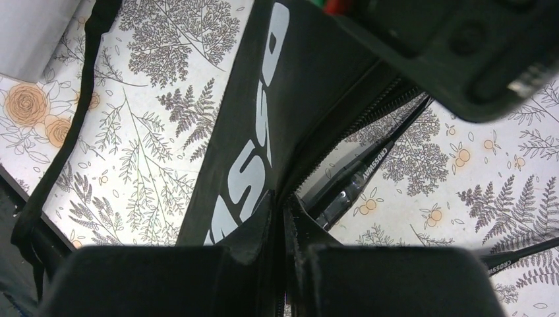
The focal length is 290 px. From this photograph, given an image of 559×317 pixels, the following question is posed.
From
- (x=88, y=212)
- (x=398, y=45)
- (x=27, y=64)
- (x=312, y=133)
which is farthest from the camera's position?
(x=88, y=212)

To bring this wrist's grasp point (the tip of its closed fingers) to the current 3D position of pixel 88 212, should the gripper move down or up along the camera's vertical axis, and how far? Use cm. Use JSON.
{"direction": "down", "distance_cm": 2.8}

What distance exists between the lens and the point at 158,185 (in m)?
0.258

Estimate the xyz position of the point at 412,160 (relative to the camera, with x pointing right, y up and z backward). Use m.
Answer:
(0.118, 0.001, -0.257)

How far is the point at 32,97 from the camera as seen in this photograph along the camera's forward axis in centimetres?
25.6

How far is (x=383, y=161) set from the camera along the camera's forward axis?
25.7 centimetres

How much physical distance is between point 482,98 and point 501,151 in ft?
0.901

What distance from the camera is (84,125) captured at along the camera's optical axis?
256 millimetres

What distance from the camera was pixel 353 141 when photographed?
256 mm

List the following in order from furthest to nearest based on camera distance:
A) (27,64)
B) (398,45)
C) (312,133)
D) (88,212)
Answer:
(88,212), (27,64), (312,133), (398,45)

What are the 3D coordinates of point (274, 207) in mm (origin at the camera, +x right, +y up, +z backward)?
(-3, -18, -115)

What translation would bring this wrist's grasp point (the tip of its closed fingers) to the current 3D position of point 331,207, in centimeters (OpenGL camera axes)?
(4.4, -2.2, -9.8)

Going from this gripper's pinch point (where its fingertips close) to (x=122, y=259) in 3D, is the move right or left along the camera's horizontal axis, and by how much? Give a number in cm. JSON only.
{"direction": "left", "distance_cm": 1.8}

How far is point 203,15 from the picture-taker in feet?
0.831

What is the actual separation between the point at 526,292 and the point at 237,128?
0.302 m

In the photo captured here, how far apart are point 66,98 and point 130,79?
0.201 feet

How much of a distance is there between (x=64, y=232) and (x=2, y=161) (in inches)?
3.35

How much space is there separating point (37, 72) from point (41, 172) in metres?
0.089

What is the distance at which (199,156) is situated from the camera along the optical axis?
0.257 meters

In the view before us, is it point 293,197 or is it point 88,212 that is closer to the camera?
point 293,197

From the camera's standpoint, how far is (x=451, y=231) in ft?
0.848

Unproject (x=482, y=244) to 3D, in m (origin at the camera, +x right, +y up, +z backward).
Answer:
(0.184, -0.075, -0.259)

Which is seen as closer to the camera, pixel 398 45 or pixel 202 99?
pixel 398 45

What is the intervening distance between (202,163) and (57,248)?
6.13 inches

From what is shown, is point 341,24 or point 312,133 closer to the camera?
point 341,24

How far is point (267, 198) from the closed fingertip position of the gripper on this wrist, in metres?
0.023

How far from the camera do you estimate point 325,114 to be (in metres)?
0.111
